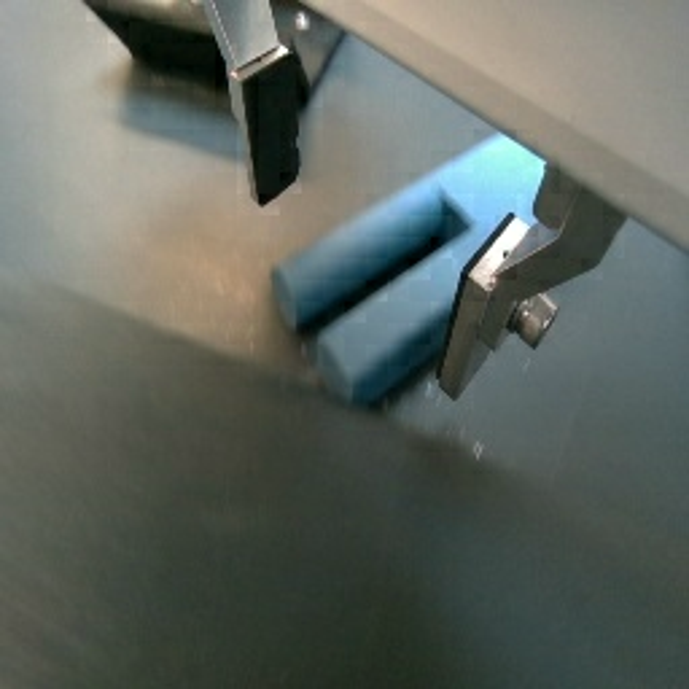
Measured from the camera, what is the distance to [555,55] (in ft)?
0.21

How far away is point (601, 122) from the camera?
0.06m

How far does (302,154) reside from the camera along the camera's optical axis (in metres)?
0.22

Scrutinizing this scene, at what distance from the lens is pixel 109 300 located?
0.17 m

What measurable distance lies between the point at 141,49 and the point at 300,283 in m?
0.18

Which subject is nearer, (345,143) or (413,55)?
(413,55)

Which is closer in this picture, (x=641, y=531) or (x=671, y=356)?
(x=641, y=531)

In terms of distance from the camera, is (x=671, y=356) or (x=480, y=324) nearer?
(x=480, y=324)

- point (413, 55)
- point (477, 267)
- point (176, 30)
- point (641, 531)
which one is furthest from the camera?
point (176, 30)

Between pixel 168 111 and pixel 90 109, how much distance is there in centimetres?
4.3

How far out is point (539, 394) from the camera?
15.6 centimetres

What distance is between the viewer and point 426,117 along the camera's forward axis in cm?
24.1

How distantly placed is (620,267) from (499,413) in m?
0.09

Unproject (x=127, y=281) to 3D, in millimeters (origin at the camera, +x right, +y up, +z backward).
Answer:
(-87, 20, -174)

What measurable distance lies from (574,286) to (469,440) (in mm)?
81

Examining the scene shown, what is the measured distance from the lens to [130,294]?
0.559 ft

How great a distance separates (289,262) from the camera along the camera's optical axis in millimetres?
155

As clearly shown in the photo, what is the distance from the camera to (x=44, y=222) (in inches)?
7.42

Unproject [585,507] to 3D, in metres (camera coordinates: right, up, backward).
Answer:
(0.081, -0.040, -0.136)

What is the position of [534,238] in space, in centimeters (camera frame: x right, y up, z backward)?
(4.7, 1.9, -10.0)

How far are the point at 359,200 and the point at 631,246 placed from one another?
0.423ft

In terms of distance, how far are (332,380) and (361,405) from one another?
1.2 centimetres

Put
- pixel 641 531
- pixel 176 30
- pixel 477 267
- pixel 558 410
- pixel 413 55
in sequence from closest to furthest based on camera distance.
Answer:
pixel 413 55
pixel 477 267
pixel 641 531
pixel 558 410
pixel 176 30
